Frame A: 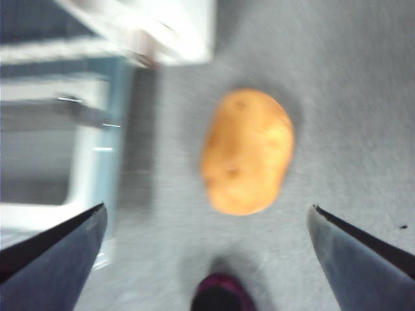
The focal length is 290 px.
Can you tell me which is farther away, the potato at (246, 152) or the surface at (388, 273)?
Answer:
The potato at (246, 152) is the farther one.
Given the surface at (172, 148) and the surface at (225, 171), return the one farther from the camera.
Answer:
It would be the surface at (172, 148).
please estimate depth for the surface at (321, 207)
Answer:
Around 23.3 cm.
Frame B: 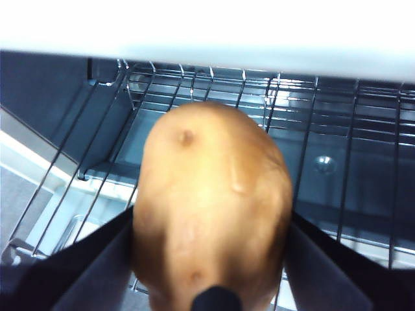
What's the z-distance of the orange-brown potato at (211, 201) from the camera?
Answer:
Looks like 8.3 cm.
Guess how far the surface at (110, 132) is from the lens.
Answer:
Close to 24.0 cm.
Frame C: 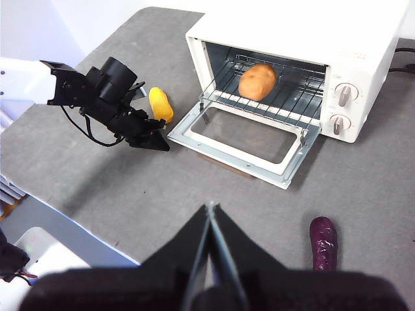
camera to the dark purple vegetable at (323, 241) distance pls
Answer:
The camera is 46.4 cm from the dark purple vegetable at (323, 241).
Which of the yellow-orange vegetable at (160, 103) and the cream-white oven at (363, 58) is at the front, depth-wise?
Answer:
the cream-white oven
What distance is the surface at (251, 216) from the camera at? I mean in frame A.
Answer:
The surface at (251, 216) sits about 24.3 cm away.
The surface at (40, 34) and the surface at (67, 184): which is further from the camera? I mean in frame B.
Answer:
Looks like the surface at (67, 184).
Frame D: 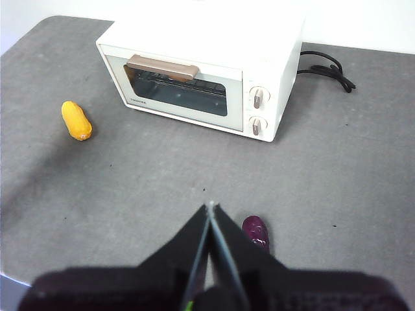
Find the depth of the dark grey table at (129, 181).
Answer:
About 60.9 cm from the camera.
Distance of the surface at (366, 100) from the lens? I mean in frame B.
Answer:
The surface at (366, 100) sits about 21.6 cm away.
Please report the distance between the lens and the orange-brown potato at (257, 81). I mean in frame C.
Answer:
It's roughly 58.0 cm from the lens.
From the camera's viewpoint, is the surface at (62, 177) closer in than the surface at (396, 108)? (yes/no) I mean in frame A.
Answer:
no
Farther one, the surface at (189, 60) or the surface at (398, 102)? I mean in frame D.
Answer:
The surface at (398, 102) is the farther one.
